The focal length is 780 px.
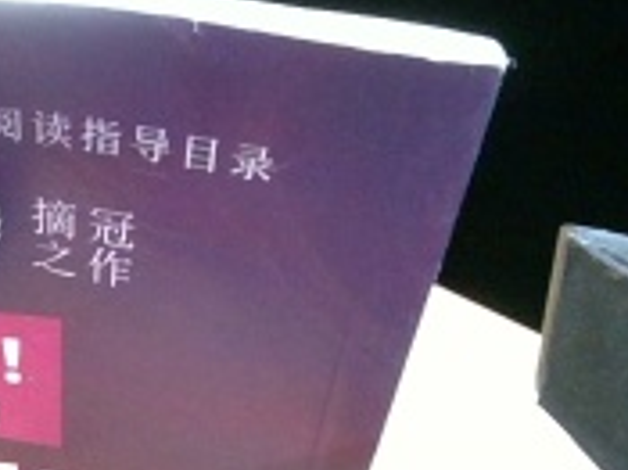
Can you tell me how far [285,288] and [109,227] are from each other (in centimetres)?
2.2

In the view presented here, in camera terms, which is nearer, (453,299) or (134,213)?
(134,213)

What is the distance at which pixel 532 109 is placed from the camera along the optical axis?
1.200m

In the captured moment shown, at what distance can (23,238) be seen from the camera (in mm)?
87

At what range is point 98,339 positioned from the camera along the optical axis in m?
0.094

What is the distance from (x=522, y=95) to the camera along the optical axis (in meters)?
1.206

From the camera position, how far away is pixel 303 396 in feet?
0.327

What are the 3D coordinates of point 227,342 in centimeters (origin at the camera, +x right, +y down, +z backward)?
(-1.1, 1.3, -9.5)

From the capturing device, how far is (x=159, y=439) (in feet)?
0.335

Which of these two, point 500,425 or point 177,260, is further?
point 500,425

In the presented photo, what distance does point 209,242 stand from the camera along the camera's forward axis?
0.088 meters

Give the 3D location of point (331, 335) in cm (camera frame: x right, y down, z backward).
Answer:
(0.2, 1.2, -9.5)

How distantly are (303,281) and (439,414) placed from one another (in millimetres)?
353

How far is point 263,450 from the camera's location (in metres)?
0.104

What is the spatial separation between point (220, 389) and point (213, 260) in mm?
19

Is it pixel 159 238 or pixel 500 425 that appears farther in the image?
pixel 500 425

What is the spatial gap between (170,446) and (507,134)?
118.7 cm
